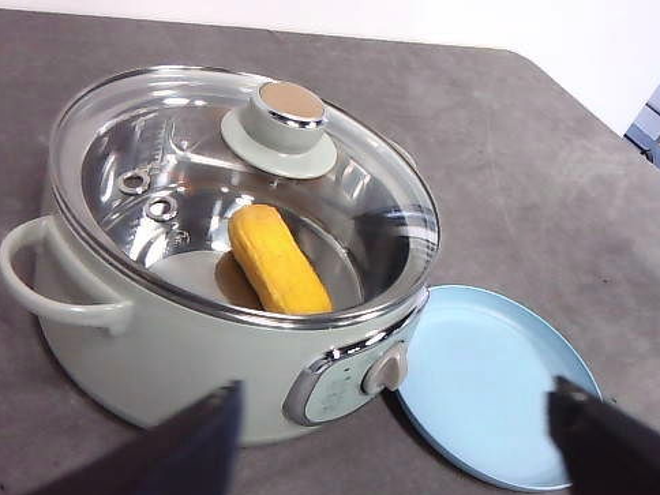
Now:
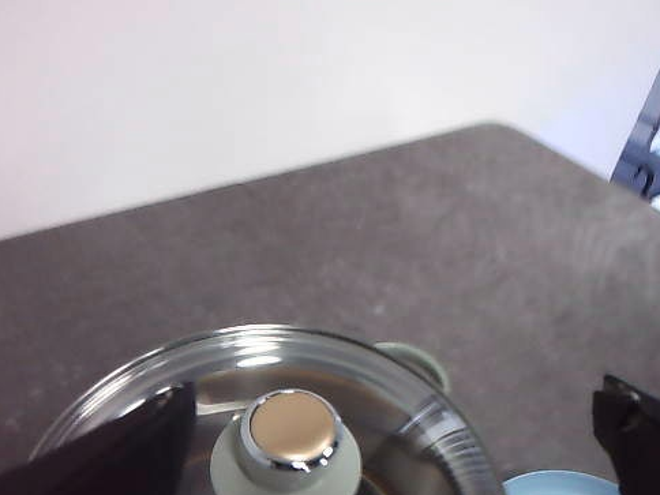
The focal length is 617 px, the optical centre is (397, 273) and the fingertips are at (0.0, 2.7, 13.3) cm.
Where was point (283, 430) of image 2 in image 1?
[284, 102]
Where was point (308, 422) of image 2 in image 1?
[303, 106]
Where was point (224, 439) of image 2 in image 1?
[235, 110]
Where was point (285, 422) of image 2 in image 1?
[286, 99]
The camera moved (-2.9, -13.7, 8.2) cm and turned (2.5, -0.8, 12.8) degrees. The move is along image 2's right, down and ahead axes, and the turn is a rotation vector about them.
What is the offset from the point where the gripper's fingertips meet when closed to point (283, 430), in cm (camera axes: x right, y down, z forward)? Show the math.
In image 1: (284, 102)
Lens distortion: small
Without the rotation = (284, 102) rotated by (-2.5, 0.8, -12.8) degrees = (262, 159)
Disparity in y = 159 - 430 = -271 px
Pixels from centre = 159 - 273 = -114 px
Depth = (focal length * move down - pixels from centre * move ahead) / disparity = (617 * (-13.7) - (-114) * 8.2) / (-271) = (-8452.9 - (-934.8)) / (-271) = -7518.1 / (-271) = 27.7 cm
Right of the camera = (x - centre x) * depth / focal length = (283 - 397) * 27.7 / 617 = -5.1 cm
Down from the camera = (y - centre y) * depth / focal length = (430 - 273) * 27.7 / 617 = 7.0 cm
From the fingertips = (right, down, depth) - fingertips = (-5.1, 7.0, 27.7) - (0.0, 2.7, 13.3) = (-5.1, 4.3, 14.4) cm
Between the fingers? no
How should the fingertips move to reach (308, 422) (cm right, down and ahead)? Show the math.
In image 1: (303, 106)
Lens distortion: small
Without the rotation = (303, 106) rotated by (-2.5, 0.8, -12.8) degrees = (281, 158)
Disparity in y = 158 - 422 = -264 px
Pixels from centre = 158 - 273 = -115 px
Depth = (focal length * move down - pixels from centre * move ahead) / disparity = (617 * (-13.7) - (-115) * 8.2) / (-264) = (-8452.9 - (-943)) / (-264) = -7509.9 / (-264) = 28.4 cm
Right of the camera = (x - centre x) * depth / focal length = (308 - 397) * 28.4 / 617 = -4.1 cm
Down from the camera = (y - centre y) * depth / focal length = (422 - 273) * 28.4 / 617 = 6.9 cm
From the fingertips = (right, down, depth) - fingertips = (-4.1, 6.9, 28.4) - (0.0, 2.7, 13.3) = (-4.1, 4.2, 15.1) cm
Between the fingers? no
